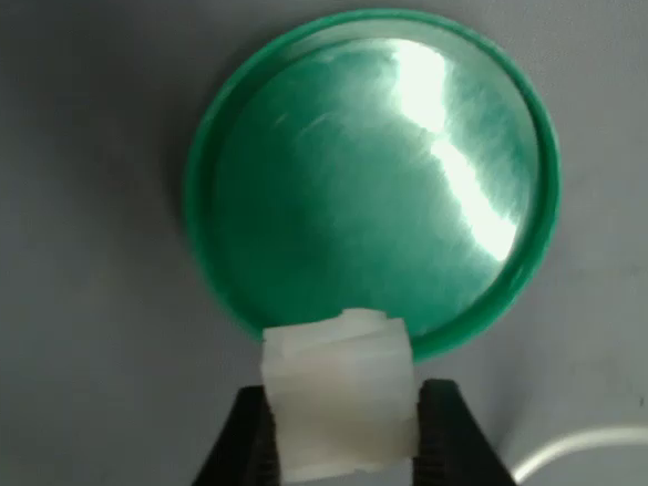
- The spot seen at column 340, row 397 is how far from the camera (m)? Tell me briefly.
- Roughly 0.118 meters.
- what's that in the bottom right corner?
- a thin white curved thing, maybe a cable
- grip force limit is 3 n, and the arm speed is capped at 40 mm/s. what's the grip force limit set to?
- 3 n
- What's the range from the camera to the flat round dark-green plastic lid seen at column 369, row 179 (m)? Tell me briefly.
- 0.149 meters or so.
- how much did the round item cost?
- can't tell from a photo
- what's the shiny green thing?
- it looks like a round plastic lid or shallow dish with a raised rim.
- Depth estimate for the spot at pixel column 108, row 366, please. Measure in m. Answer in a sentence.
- The depth is 0.161 meters.
